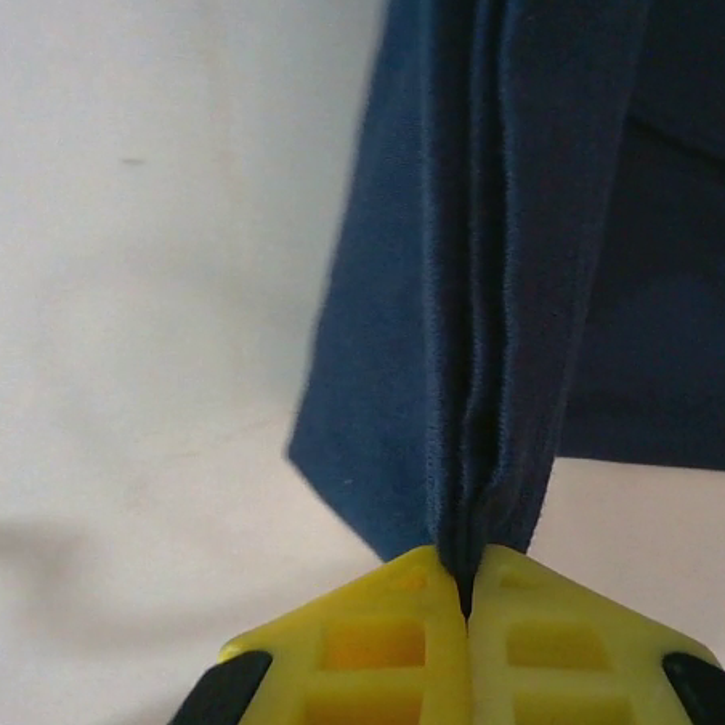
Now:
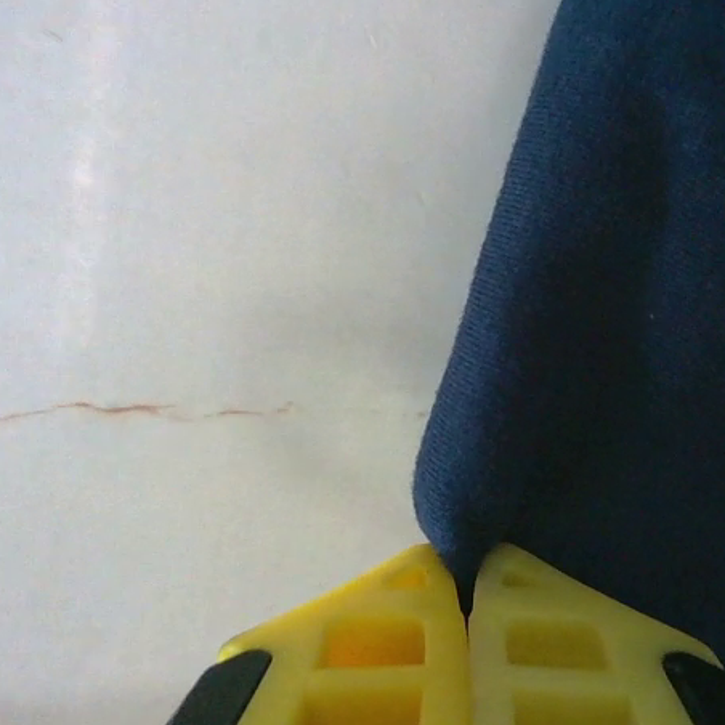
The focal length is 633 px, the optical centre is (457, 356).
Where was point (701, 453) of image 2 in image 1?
[568, 383]
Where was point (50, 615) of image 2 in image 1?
[275, 530]
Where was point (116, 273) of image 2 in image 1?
[306, 344]
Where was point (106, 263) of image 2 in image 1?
[302, 340]
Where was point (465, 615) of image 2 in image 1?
on the gripper
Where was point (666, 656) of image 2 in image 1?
on the gripper
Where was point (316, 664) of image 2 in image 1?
on the gripper
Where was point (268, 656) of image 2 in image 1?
on the gripper
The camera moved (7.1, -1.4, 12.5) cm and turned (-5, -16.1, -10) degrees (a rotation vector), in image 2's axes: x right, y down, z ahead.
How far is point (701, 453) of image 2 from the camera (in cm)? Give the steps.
In image 1: (568, 383)
Lens distortion: small
Without the rotation = (568, 383) rotated by (5, 16.1, 10) degrees = (763, 365)
Shift in y = 365 − 453 = -88 px
Pixels from centre = 365 − 356 = 9 px
Depth = (focal length × move down − pixels from centre × move ahead) ÷ shift = (633 × (-1.4) − 9 × 12.5) ÷ (-88) = (-886.2 − 112.5) ÷ (-88) = -998.7 ÷ (-88) = 11.3 cm
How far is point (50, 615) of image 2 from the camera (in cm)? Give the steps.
In image 1: (275, 530)
Lens distortion: small
Without the rotation = (275, 530) rotated by (5, 16.1, 10) degrees = (438, 449)
Shift in x = 438 − 50 = 388 px
Pixels from centre = 438 − 457 = -19 px
Depth = (focal length × move right − pixels from centre × move ahead) ÷ shift = (633 × 7.1 − (-19) × 12.5) ÷ 388 = (4494.3 − (-237.5)) ÷ 388 = 4731.8 ÷ 388 = 12.2 cm
